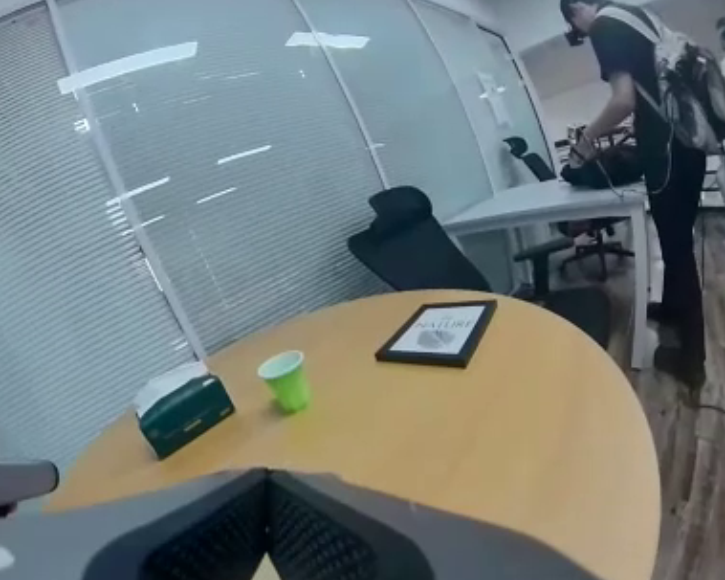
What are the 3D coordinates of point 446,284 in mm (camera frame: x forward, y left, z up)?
(1176, -328, 25)

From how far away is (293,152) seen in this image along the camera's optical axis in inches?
44.30

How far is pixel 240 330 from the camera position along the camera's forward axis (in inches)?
37.85

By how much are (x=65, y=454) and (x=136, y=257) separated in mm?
736

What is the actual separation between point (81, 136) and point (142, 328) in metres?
0.705

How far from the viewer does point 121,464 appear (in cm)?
33.7

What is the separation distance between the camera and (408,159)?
1552 mm

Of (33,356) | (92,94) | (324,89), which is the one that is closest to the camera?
(33,356)

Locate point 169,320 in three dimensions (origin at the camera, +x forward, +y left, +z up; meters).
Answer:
(0.801, 0.625, -0.089)

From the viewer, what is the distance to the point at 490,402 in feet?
1.056

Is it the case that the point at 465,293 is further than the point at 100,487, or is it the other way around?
the point at 465,293

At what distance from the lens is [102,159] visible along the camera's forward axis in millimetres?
670

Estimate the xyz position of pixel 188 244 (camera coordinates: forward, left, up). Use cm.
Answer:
(85.5, 57.1, 17.3)

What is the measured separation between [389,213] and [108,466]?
3.761 ft

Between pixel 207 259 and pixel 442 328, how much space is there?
0.783 m

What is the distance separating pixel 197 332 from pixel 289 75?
1163 mm

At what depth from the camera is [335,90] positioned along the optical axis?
128.6 centimetres

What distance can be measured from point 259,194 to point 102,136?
23.61 inches

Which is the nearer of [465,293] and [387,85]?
[465,293]

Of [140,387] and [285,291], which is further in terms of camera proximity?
[285,291]

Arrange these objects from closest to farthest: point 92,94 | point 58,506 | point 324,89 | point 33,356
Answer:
point 58,506
point 33,356
point 92,94
point 324,89

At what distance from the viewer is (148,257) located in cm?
76.4

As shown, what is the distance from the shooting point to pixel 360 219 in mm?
1322
